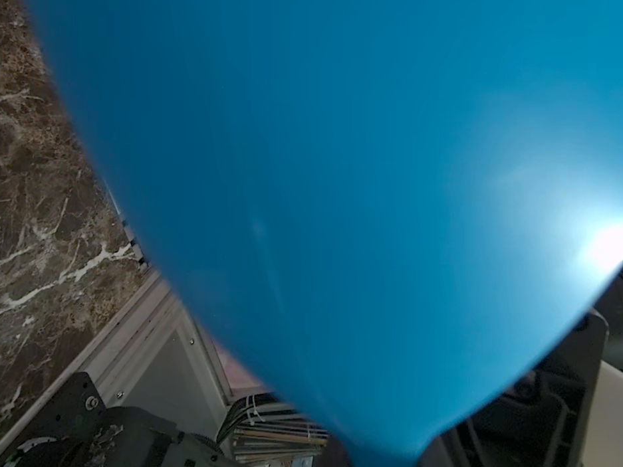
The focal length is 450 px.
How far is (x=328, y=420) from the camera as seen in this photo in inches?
2.94

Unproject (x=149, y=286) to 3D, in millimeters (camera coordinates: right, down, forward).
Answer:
(-220, 65, 687)

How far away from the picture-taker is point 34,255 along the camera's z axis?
529mm

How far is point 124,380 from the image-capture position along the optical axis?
626 mm

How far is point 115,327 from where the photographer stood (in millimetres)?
623

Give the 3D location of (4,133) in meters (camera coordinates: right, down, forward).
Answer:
(-0.306, -0.100, 0.503)

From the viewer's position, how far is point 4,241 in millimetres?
499

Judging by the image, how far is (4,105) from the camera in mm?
504

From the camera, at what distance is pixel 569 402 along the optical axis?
0.511 feet

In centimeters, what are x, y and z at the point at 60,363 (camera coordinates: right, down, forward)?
(-26.4, 12.7, 55.3)

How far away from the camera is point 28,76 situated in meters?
0.531

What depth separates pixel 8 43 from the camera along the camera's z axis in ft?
1.674

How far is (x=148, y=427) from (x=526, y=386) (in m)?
0.371
